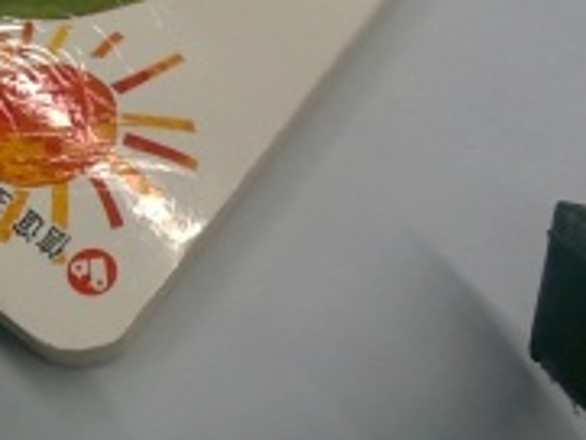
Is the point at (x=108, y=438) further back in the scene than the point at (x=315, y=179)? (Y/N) N
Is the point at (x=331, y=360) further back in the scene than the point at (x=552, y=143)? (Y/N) N
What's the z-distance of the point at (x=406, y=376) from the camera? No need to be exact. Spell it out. four inches
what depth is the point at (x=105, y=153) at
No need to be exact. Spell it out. four inches
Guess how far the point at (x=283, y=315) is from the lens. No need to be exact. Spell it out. four inches
